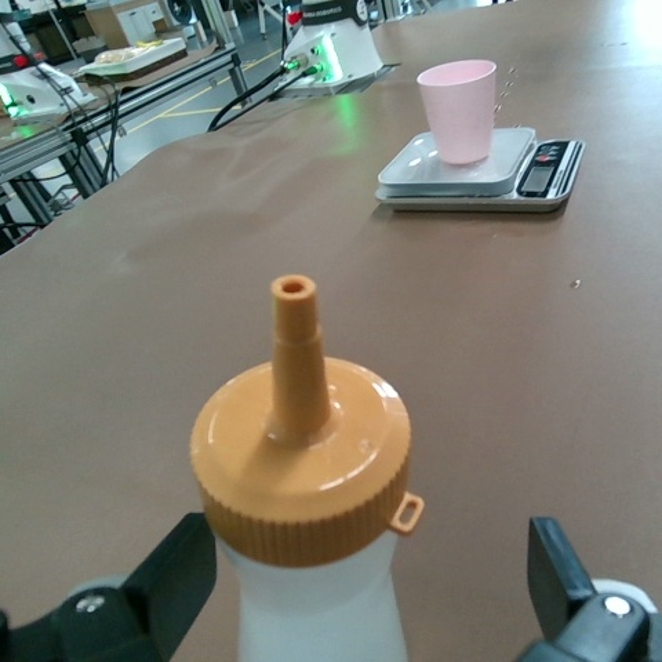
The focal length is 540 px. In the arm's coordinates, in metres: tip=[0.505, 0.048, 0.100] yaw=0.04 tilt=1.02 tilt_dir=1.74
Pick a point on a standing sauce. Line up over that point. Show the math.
Standing sauce: at (305, 482)
Where the gripper would land: (376, 527)
Offset right in the picture ≈ -0.003 m
Offset up in the picture ≈ -0.019 m (measured in the arm's xy plane; from this camera angle, the point appears above the landing spot)
Picture right, in the arm's axes = (cos(yaw), sin(yaw)) = (cos(0.04), sin(0.04)) = (0.999, 0.040)
Picture up, in the arm's axes = (-sin(yaw), cos(yaw)) = (-0.040, 0.999)
Move = offset right · picture right + offset up · picture up = -0.003 · (0.999, 0.040) + (-0.019) · (-0.040, 0.999) = (-0.002, -0.019) m
Target = tip + move = (0.505, 0.048) + (-0.002, -0.019) = (0.503, 0.029) m
Length of the move = √((-0.002)² + (-0.019)²) = 0.019 m
Lined up before the move (within 0.02 m)? 0.019 < 0.02, so yes
